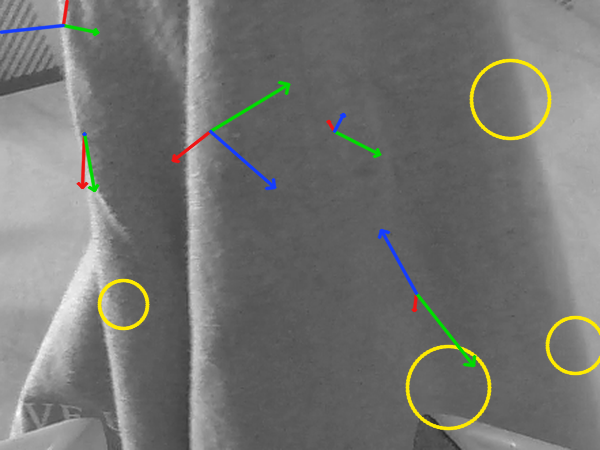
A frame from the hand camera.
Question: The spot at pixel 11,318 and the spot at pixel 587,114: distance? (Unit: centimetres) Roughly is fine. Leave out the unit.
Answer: 51

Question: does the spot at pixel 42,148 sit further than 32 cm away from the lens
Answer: yes

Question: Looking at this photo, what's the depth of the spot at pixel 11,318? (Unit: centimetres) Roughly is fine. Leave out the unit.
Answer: 36

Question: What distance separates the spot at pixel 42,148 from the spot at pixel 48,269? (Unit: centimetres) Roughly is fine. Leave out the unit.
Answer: 15

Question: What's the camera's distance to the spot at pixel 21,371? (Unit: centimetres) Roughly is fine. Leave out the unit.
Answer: 33

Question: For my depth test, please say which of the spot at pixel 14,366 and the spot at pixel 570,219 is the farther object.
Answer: spot at pixel 570,219

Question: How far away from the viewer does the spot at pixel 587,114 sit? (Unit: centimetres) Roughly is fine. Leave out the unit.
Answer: 50

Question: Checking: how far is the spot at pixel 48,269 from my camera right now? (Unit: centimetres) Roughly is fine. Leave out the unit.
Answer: 39

